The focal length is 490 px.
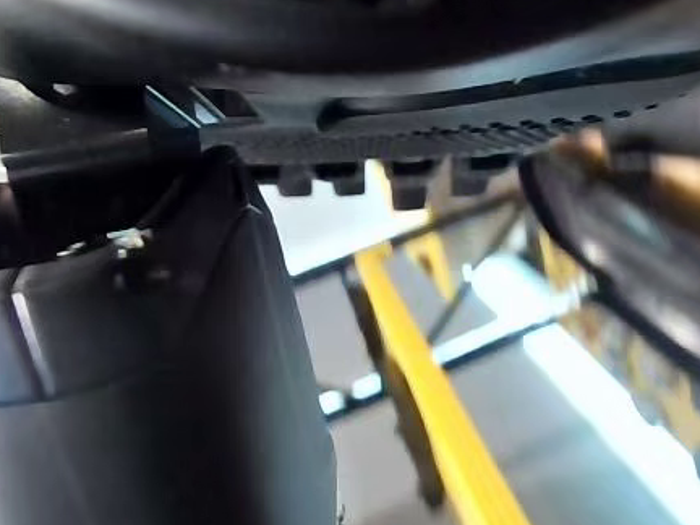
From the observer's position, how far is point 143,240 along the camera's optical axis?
1.98 inches

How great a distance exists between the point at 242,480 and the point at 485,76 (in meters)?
0.060

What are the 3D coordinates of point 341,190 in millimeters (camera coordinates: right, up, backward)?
(-2, 18, -118)

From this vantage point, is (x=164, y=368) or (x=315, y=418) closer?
(x=164, y=368)

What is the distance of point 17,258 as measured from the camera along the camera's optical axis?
0.060 m

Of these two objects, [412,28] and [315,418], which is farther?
[315,418]

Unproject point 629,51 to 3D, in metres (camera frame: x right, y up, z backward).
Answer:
(0.034, 0.026, -0.060)

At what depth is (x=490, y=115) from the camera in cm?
8.1

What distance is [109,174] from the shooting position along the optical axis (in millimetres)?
63

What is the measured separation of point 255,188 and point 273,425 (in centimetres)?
3.6

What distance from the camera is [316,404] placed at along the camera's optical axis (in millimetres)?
92

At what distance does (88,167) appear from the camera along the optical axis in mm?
62

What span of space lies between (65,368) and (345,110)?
0.052 meters

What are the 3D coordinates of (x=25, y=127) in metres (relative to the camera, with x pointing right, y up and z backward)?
(-0.042, 0.017, -0.060)

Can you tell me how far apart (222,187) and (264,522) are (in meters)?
0.046

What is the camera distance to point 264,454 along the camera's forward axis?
0.223ft

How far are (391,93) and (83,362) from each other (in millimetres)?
47

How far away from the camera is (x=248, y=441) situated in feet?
0.213

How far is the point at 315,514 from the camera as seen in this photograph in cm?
8.4

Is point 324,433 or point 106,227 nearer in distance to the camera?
point 106,227

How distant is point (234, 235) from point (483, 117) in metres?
0.046
